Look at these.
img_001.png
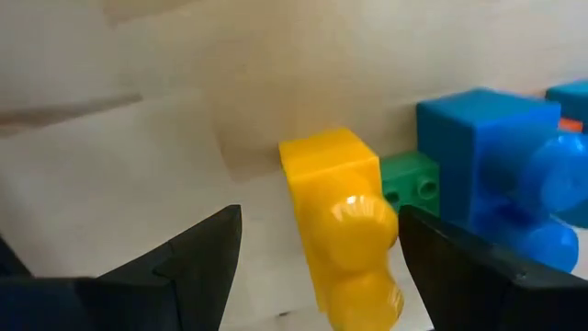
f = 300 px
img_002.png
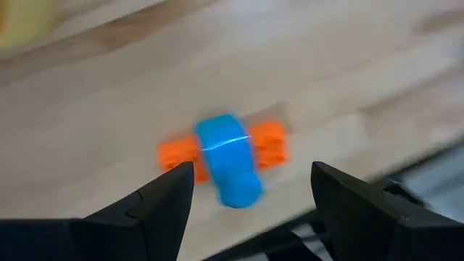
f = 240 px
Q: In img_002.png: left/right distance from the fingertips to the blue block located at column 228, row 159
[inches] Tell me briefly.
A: Estimate: 0.5in left.
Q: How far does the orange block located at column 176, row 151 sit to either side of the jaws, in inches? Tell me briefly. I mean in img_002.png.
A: My estimate is 2.0in left.
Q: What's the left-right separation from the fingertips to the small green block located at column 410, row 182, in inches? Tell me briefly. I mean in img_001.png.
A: Best guess: 1.5in right.
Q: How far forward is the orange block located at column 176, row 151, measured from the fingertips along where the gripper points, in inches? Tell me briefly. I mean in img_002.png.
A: About 2.3in along the axis.
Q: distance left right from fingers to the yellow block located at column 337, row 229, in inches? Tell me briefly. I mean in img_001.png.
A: Maybe 0.1in right.
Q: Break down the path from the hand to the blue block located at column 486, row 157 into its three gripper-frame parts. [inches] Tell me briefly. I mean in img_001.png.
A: Approximately 2.2in right, 0.9in up and 0.0in forward.
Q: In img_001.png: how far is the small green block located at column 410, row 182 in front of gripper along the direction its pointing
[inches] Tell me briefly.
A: 0.7in along the approach axis.
